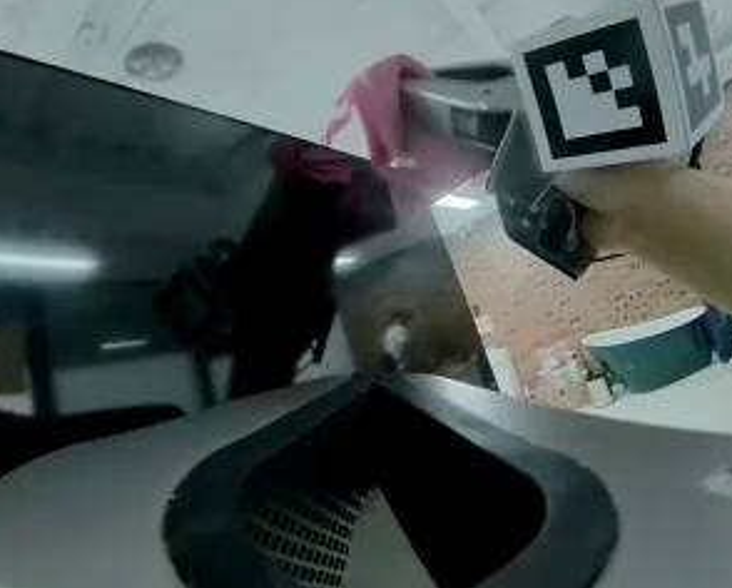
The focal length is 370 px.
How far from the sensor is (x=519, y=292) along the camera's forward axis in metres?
4.21

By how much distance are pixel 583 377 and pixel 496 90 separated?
4.16 metres

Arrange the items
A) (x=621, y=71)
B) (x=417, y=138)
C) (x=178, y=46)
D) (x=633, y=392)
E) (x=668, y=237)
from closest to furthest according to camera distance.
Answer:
(x=621, y=71) → (x=668, y=237) → (x=417, y=138) → (x=178, y=46) → (x=633, y=392)

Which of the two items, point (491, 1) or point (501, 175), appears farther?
point (491, 1)

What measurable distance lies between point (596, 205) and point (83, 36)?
1.72 meters

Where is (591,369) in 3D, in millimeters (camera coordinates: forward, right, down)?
(3592, 2217, 857)

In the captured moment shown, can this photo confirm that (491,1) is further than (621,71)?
Yes

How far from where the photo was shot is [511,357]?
166.67 inches

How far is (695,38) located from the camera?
0.10 m

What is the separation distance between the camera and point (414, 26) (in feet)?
4.93

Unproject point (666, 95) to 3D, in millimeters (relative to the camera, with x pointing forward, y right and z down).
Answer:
(103, 112, -64)

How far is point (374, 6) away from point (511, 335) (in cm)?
376.2

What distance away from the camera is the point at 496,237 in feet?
14.34

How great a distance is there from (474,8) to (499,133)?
180.5 centimetres

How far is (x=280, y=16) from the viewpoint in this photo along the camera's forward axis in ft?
4.04

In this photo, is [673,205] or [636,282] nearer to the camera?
[673,205]

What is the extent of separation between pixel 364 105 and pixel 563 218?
14.5 cm

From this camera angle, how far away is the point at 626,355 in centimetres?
320.8

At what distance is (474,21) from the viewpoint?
4.931 ft

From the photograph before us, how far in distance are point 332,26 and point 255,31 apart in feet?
1.16

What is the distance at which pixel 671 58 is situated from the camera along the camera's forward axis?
94 millimetres

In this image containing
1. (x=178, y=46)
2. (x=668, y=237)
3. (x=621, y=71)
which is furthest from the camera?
(x=178, y=46)

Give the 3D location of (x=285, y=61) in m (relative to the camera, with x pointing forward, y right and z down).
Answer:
(1.515, -0.392, -1.082)
